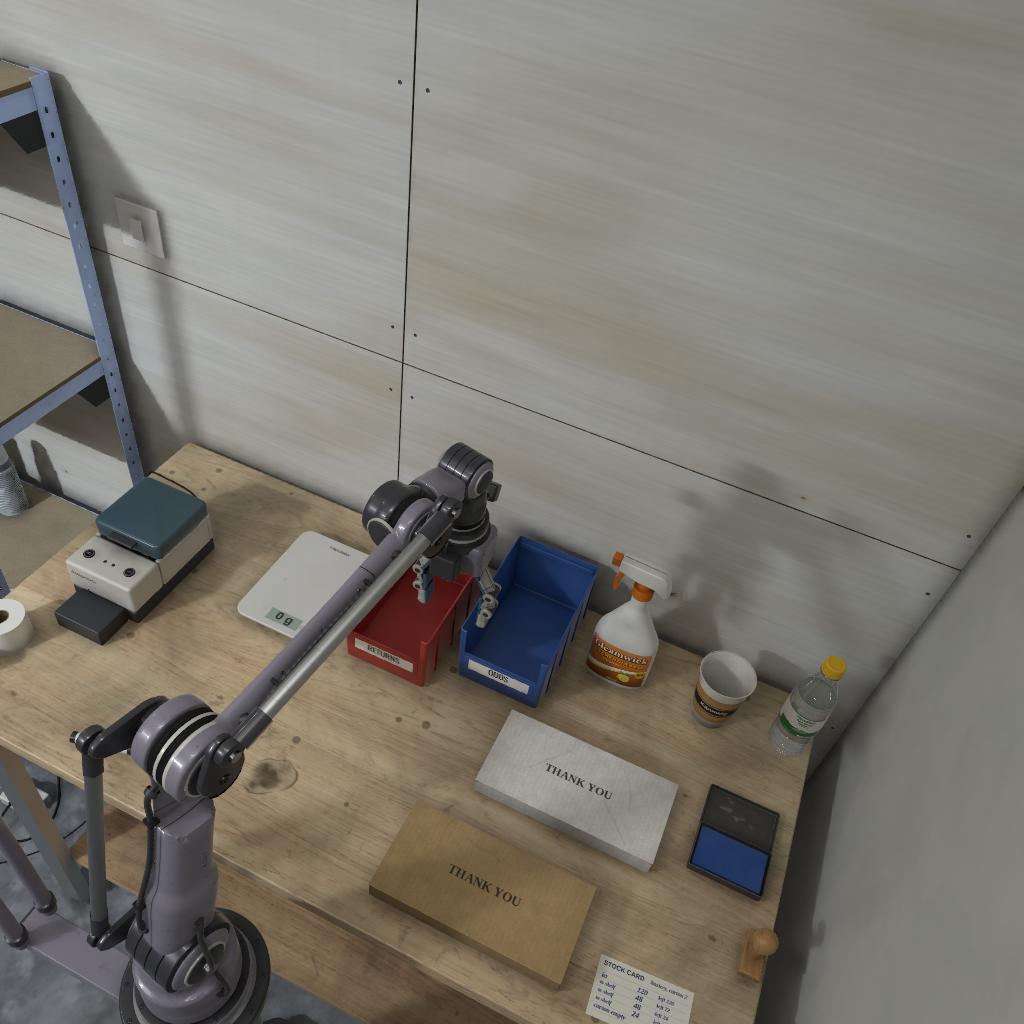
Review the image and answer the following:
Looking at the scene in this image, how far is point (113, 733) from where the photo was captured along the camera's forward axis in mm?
729

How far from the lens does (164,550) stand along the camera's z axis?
1.412m

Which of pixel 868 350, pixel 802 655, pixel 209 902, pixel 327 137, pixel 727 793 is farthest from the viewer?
pixel 802 655

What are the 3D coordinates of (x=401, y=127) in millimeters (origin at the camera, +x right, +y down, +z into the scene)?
(-146, -508, 1146)

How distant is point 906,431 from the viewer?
1.120 metres

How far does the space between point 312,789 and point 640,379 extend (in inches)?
29.89

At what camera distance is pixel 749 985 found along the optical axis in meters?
1.143

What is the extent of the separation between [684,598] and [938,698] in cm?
45.3

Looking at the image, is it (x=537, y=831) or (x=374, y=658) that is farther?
(x=374, y=658)

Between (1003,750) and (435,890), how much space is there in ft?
2.308

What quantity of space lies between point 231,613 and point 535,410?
619mm

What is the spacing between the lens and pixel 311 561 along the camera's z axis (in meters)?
1.544

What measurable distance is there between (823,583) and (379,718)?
71.8cm

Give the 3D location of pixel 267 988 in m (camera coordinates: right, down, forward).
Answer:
(-0.290, 0.565, 1.028)

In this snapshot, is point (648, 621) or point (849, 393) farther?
point (648, 621)

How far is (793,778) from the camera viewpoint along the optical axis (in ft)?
4.500

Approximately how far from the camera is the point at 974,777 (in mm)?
901

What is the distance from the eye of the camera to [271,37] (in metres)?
1.143

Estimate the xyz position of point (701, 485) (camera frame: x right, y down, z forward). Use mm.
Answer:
(286, -40, 1308)

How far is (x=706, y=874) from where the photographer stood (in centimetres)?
123.3

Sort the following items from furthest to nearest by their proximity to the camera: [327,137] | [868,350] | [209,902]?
[327,137] > [868,350] > [209,902]

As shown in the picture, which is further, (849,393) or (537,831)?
(537,831)

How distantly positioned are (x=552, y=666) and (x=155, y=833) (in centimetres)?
69.4
